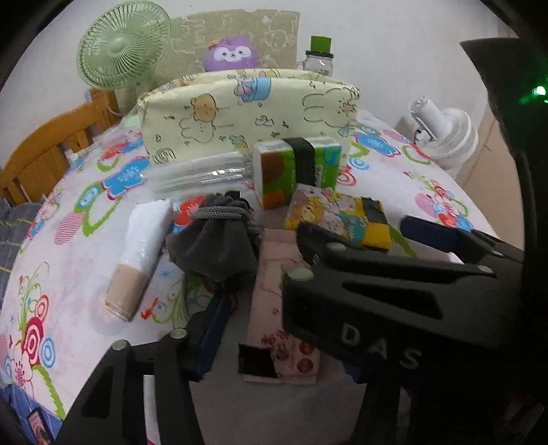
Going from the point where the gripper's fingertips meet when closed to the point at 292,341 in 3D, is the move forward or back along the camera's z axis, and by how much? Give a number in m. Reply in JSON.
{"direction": "back", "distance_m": 0.029}

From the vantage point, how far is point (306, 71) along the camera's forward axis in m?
0.235

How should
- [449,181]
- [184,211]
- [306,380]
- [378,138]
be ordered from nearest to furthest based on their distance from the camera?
1. [306,380]
2. [184,211]
3. [449,181]
4. [378,138]

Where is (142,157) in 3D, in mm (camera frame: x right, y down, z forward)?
(-198, -121, 248)

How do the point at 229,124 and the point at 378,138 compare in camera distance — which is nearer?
the point at 229,124

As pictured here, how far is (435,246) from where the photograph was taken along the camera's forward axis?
126 millimetres

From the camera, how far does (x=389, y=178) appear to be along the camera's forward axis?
0.225m

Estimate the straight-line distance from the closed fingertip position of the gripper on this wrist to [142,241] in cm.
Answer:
10.3

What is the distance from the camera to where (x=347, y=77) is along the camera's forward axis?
51.5 centimetres

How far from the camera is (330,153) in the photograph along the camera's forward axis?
161mm

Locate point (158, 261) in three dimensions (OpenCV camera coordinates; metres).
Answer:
(-0.089, 0.017, 0.142)

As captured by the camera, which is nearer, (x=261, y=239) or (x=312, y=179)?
(x=261, y=239)

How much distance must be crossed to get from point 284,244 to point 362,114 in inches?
18.22

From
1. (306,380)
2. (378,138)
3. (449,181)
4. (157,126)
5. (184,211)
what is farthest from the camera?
(378,138)

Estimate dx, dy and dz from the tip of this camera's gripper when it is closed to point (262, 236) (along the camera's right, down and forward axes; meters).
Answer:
(-0.008, -0.037, 0.001)

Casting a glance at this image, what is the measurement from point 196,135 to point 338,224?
0.446 feet

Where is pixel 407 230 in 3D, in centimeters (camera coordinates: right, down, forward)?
(10.9, -0.7, 15.1)

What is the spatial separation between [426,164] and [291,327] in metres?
0.360

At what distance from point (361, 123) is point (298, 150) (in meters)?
0.317

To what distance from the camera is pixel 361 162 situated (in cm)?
24.3

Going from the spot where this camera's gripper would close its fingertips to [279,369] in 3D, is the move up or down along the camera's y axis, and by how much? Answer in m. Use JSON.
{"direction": "down", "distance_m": 0.034}

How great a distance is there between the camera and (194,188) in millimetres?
180

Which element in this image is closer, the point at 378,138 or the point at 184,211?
the point at 184,211

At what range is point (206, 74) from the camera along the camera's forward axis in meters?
0.217

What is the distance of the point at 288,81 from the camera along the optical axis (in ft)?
0.436

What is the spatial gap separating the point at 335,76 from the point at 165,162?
0.643m

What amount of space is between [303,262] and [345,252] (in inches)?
2.07
